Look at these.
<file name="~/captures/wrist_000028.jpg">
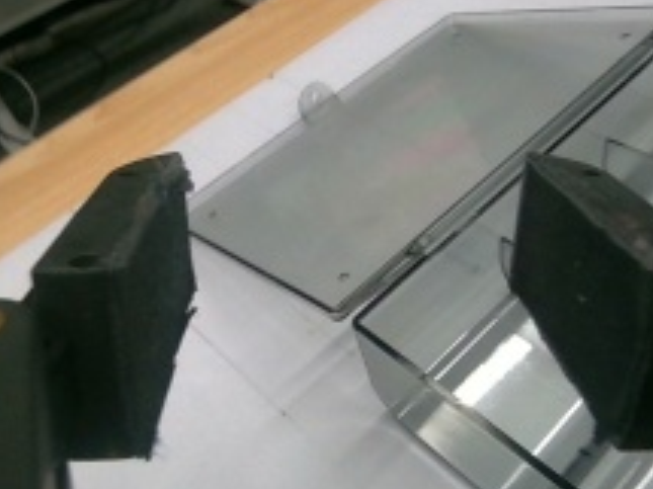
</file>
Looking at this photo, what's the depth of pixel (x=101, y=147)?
357 millimetres
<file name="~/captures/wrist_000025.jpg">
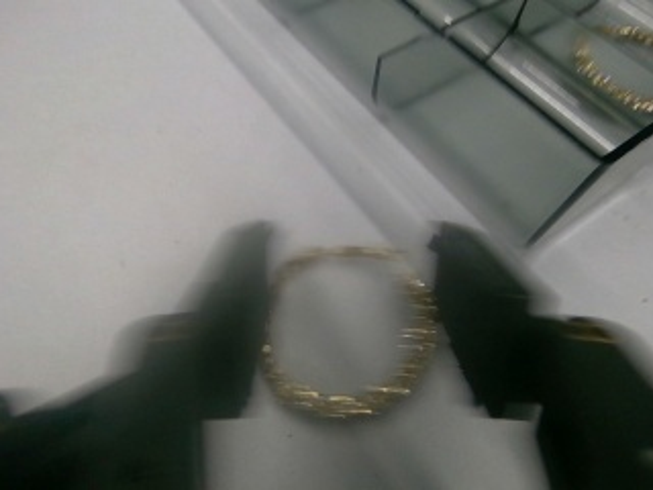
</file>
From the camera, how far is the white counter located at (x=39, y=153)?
132 millimetres
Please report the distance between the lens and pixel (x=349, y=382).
104 millimetres
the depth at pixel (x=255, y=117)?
142 millimetres
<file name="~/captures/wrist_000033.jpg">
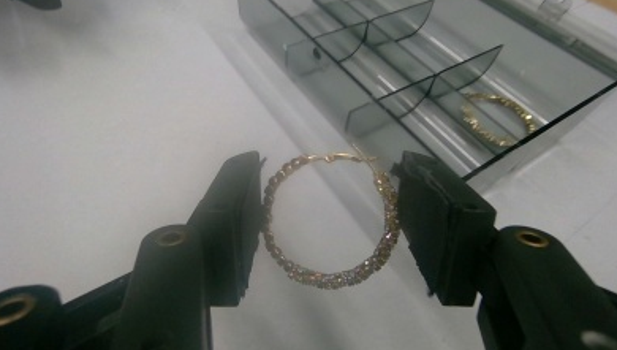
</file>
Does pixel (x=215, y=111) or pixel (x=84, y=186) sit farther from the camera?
pixel (x=215, y=111)
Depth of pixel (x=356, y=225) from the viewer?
161 millimetres
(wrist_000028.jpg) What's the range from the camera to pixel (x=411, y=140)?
287 millimetres
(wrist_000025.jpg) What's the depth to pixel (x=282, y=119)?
142 millimetres
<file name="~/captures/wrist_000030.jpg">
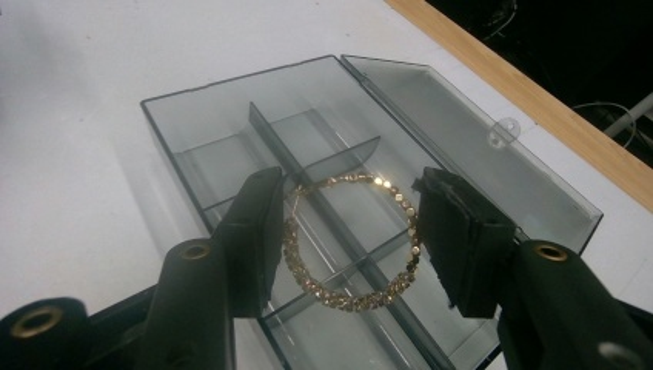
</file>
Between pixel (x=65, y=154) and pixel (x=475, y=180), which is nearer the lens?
pixel (x=65, y=154)
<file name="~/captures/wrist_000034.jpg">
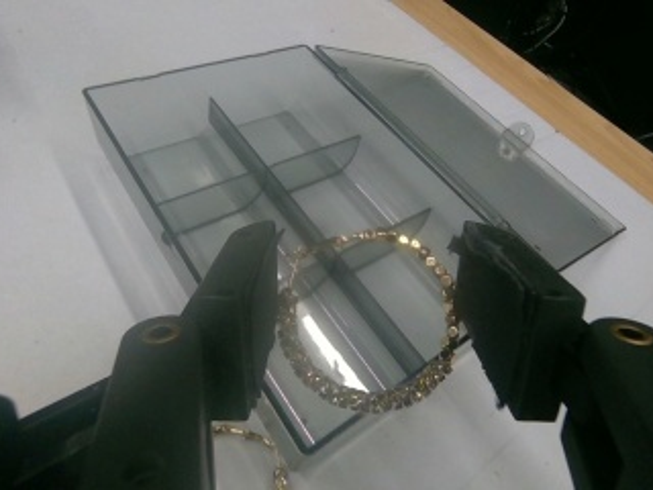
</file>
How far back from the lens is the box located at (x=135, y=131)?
236 millimetres
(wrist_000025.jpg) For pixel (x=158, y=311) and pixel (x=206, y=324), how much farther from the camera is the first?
41 millimetres
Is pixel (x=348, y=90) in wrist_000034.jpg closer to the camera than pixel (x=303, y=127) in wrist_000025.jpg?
no
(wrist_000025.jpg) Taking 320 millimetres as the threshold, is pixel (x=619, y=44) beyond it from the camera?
no
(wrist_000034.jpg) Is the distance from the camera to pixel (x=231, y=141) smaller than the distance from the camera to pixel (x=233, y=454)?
no
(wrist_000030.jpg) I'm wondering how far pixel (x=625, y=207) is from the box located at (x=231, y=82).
299 millimetres
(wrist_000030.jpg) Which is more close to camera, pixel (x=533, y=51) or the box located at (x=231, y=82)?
the box located at (x=231, y=82)
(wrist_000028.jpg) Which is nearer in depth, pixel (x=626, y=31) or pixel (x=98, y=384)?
pixel (x=98, y=384)
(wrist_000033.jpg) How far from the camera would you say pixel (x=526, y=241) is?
67 millimetres
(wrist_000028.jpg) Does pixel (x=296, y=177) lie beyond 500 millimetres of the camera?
no
